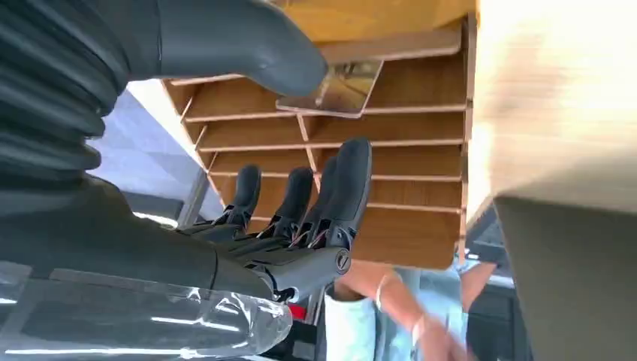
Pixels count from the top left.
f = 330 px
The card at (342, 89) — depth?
171 millimetres.
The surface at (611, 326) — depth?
254 millimetres.
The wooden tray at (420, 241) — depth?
272 millimetres.
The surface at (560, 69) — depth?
236 millimetres.
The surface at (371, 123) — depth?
221 millimetres.
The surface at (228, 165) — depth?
275 millimetres.
